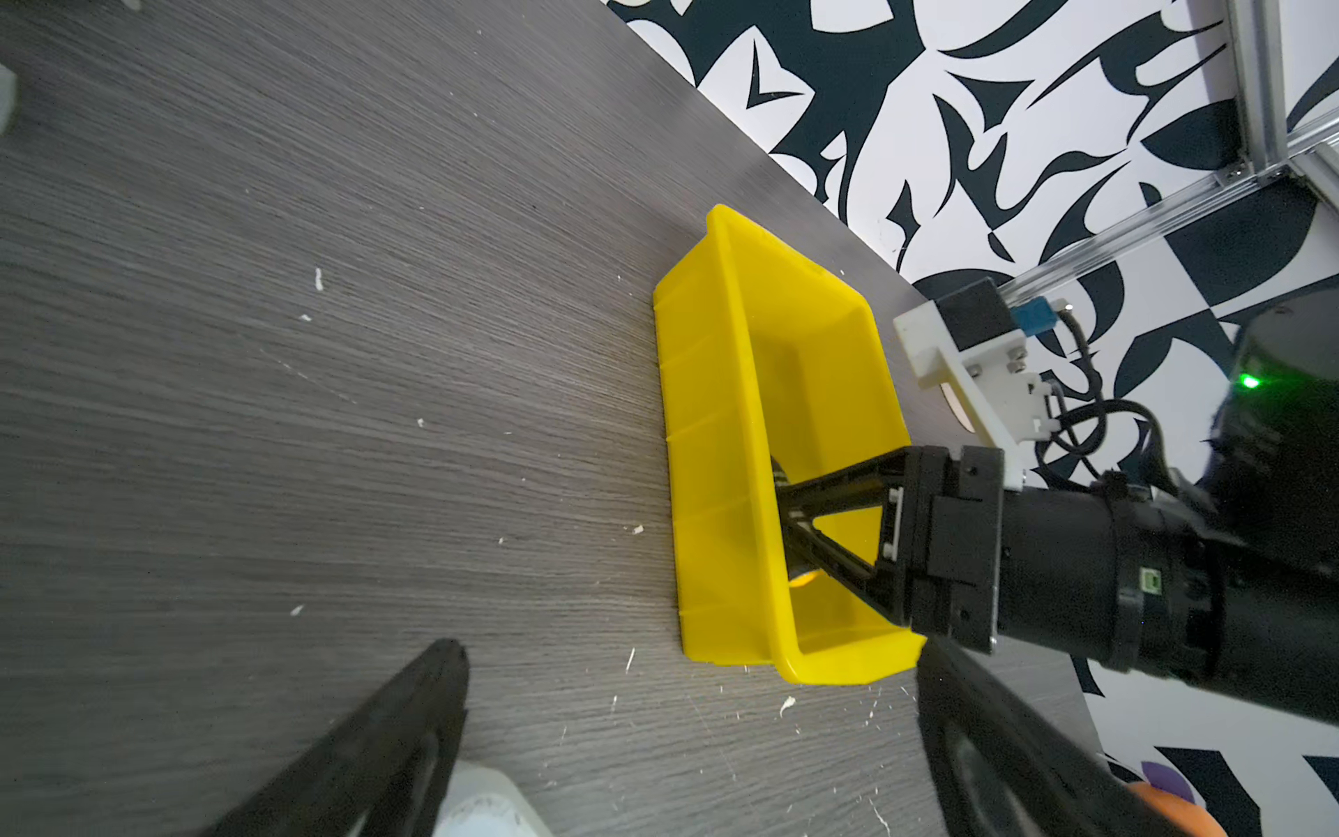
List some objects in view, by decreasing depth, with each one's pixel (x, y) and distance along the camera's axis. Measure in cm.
yellow plastic bin: [764, 353]; 37.3 cm
white object: [1005, 403]; 20.2 cm

